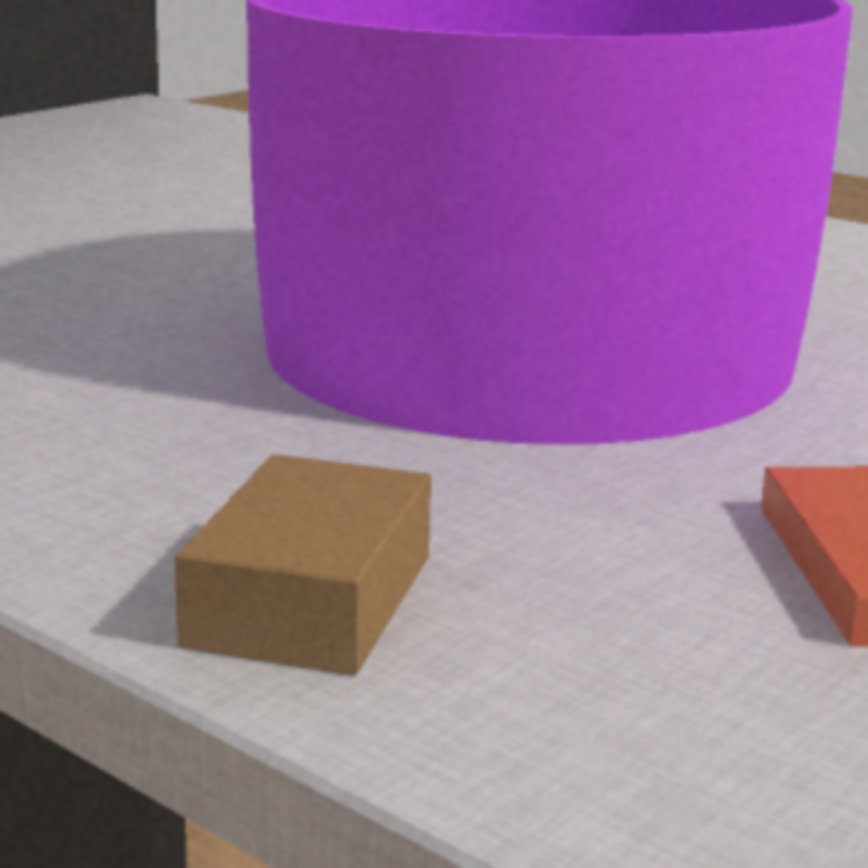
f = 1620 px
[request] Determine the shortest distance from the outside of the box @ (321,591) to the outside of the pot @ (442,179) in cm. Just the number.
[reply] 8.6
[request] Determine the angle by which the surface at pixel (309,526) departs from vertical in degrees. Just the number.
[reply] 90
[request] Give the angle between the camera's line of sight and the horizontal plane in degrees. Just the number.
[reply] 21
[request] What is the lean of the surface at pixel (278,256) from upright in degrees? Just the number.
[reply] 3
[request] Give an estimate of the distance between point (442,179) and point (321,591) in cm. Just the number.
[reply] 16.3
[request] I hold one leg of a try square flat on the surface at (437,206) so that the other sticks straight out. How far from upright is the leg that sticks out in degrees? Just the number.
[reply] 89
